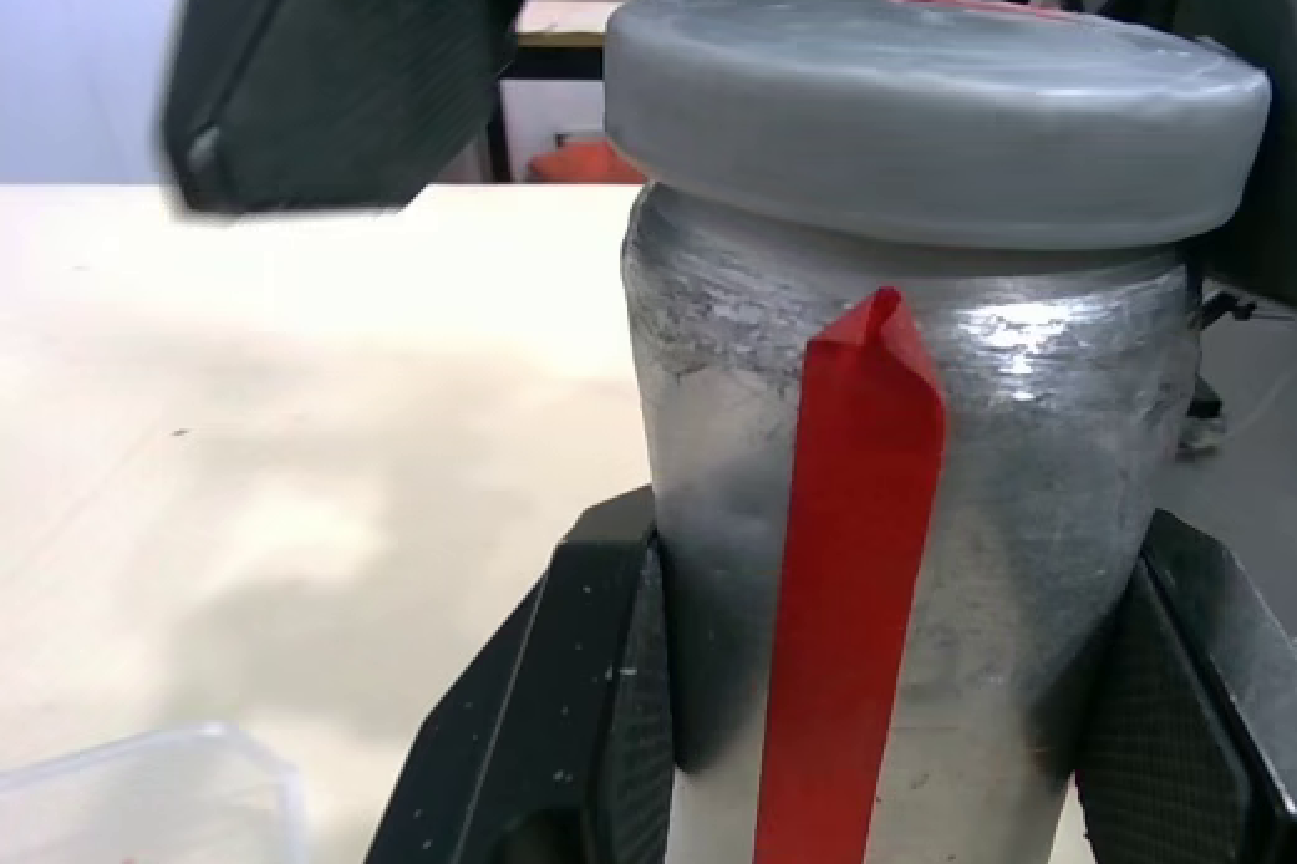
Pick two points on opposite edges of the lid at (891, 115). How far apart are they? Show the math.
True size ≈ 4.3 cm
Edges: (607, 75), (1250, 167)
Apparent size = √((1250 − 607)² + (167 − 75)²) = 650 px
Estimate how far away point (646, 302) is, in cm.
7.0
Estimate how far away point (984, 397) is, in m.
0.062
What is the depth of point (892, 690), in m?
0.071
